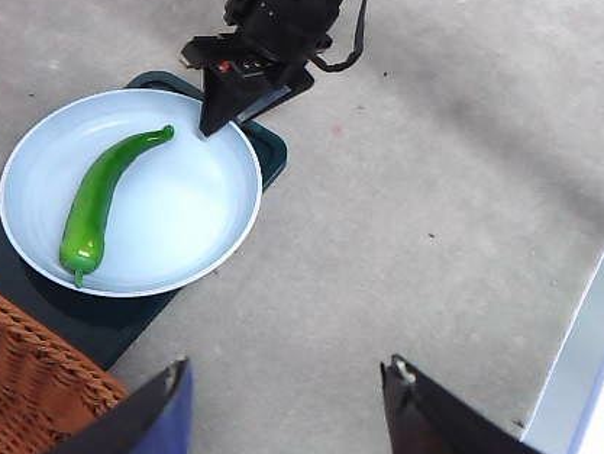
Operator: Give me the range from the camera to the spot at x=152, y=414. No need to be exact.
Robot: From where the picture was taken, the spot at x=152, y=414 is about 0.10 m away.
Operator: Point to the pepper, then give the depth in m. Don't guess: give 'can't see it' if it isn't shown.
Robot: x=107, y=195, 0.52 m
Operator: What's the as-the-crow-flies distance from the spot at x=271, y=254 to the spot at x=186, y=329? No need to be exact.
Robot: The 3D distance between the spot at x=271, y=254 and the spot at x=186, y=329 comes to 0.09 m.
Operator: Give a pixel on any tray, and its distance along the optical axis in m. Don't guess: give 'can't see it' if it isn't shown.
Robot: x=84, y=318, 0.48 m
